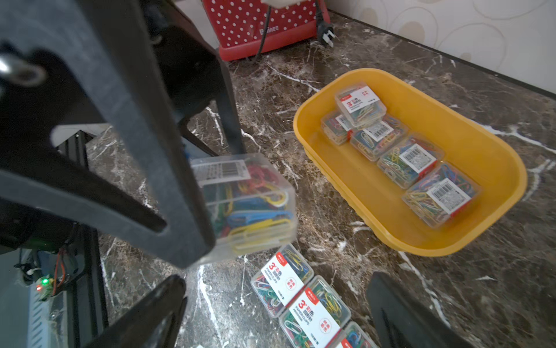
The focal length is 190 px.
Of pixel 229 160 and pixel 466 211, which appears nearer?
pixel 229 160

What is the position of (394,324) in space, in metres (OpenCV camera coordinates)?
(0.046, 0.055, 0.076)

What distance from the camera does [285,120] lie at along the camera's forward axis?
382 millimetres

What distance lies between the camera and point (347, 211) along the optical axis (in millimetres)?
280

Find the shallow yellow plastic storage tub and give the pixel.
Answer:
(376, 211)

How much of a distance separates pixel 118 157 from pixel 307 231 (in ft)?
1.547

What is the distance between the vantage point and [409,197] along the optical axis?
0.820 feet

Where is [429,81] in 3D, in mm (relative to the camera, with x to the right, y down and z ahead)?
(267, -150, 341)

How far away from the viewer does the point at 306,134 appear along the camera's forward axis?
12.93 inches

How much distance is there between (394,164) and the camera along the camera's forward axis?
0.876 feet

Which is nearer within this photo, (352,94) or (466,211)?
(466,211)

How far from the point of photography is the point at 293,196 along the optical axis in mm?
85

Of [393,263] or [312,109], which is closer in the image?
[393,263]

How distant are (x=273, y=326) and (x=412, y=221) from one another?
0.216 meters

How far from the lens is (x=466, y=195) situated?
8.94 inches

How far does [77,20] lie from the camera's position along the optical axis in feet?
0.130

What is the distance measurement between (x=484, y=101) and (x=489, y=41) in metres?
0.115

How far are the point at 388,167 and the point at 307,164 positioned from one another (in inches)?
4.70
